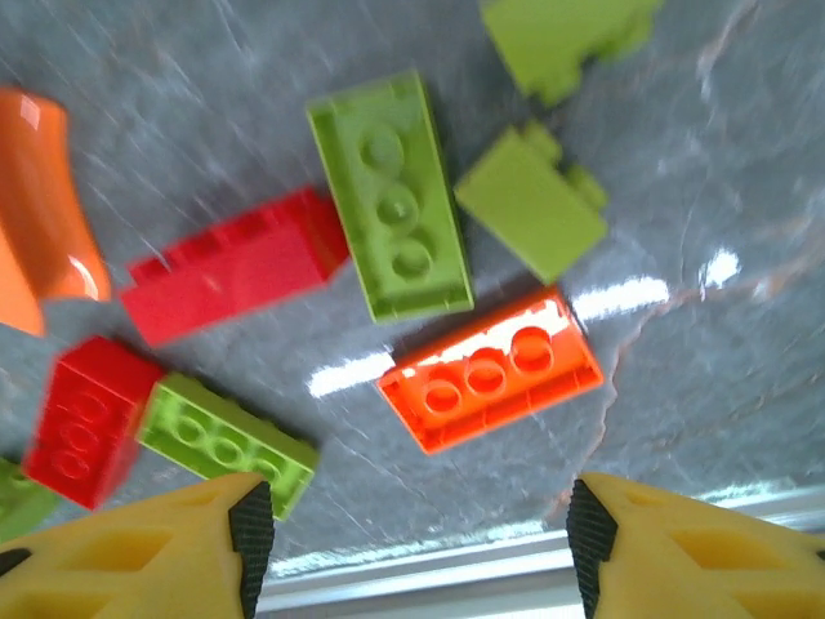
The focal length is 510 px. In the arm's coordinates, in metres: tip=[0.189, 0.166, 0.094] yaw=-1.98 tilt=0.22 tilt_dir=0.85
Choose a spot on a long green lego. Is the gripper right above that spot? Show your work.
Long green lego: pixel (389, 194)
Going straight down, the gripper lands at: (465, 337)
Offset right in the image: about -0.022 m
Offset up in the image: about 0.044 m
Image right, in the arm's axes = (cos(yaw), sin(yaw)) = (cos(-1.98), sin(-1.98)) = (-0.398, -0.917)
Image up, in the arm's axes = (-sin(yaw), cos(yaw)) = (0.917, -0.398)
Move = offset right * image right + offset up * image up = -0.022 * (-0.398, -0.917) + 0.044 * (0.917, -0.398) = (0.049, 0.003) m
Target = tip + move = (0.189, 0.166) + (0.049, 0.003) = (0.238, 0.169) m
Distance to move = sqrt(0.049^2 + 0.003^2) = 0.049 m
Lined up (within 0.02 m)? 0.049 >= 0.02, so no
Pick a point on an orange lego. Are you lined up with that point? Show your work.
Orange lego: pixel (491, 372)
Going straight down, the gripper lands at: (465, 337)
Offset right in the image: about 0.008 m
Offset up in the image: about -0.012 m
Image right, in the arm's axes = (cos(yaw), sin(yaw)) = (cos(-1.98), sin(-1.98)) = (-0.398, -0.917)
Image up, in the arm's axes = (-sin(yaw), cos(yaw)) = (0.917, -0.398)
Move = offset right * image right + offset up * image up = 0.008 * (-0.398, -0.917) + (-0.012) * (0.917, -0.398) = (-0.014, -0.003) m
Target = tip + move = (0.189, 0.166) + (-0.014, -0.003) = (0.175, 0.163) m
Distance to move = sqrt((-0.014)^2 + (-0.003)^2) = 0.014 m
Lined up (within 0.02 m)? 0.014 < 0.02, so yes
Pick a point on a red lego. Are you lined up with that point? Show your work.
Red lego: pixel (239, 265)
Going straight down, the gripper lands at: (465, 337)
Offset right in the image: about -0.058 m
Offset up in the image: about 0.028 m
Image right, in the arm's axes = (cos(yaw), sin(yaw)) = (cos(-1.98), sin(-1.98)) = (-0.398, -0.917)
Image up, in the arm's axes = (-sin(yaw), cos(yaw)) = (0.917, -0.398)
Move = offset right * image right + offset up * image up = -0.058 * (-0.398, -0.917) + 0.028 * (0.917, -0.398) = (0.049, 0.042) m
Target = tip + move = (0.189, 0.166) + (0.049, 0.042) = (0.238, 0.208) m
Distance to move = sqrt(0.049^2 + 0.042^2) = 0.065 m
Lined up (within 0.02 m)? 0.065 >= 0.02, so no
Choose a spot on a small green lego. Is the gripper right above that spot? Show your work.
Small green lego: pixel (531, 203)
Going straight down, the gripper lands at: (465, 337)
Offset right in the image: about 0.017 m
Offset up in the image: about 0.047 m
Image right, in the arm's axes = (cos(yaw), sin(yaw)) = (cos(-1.98), sin(-1.98)) = (-0.398, -0.917)
Image up, in the arm's axes = (-sin(yaw), cos(yaw)) = (0.917, -0.398)
Move = offset right * image right + offset up * image up = 0.017 * (-0.398, -0.917) + 0.047 * (0.917, -0.398) = (0.036, -0.034) m
Target = tip + move = (0.189, 0.166) + (0.036, -0.034) = (0.225, 0.132) m
Distance to move = sqrt(0.036^2 + (-0.034)^2) = 0.050 m
Lined up (within 0.02 m)? 0.050 >= 0.02, so no
